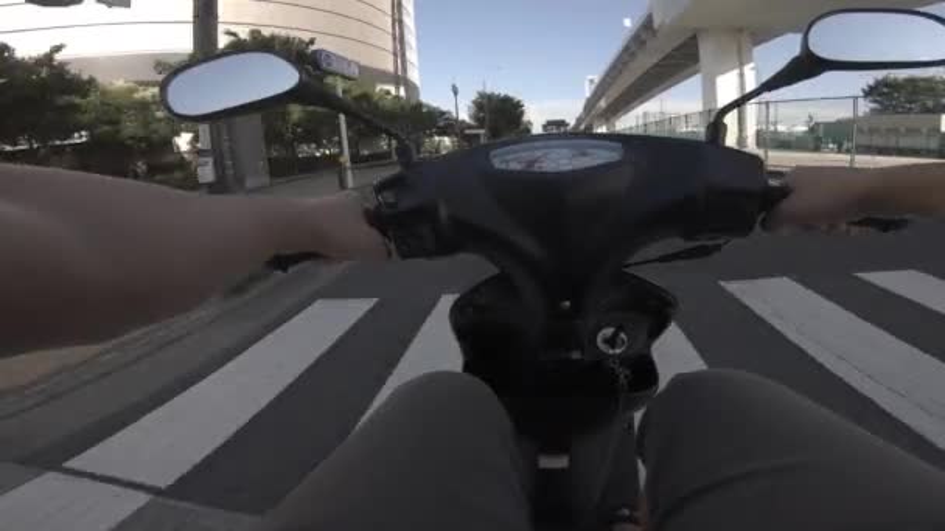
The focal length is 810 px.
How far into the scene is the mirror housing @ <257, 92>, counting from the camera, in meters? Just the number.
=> 0.834
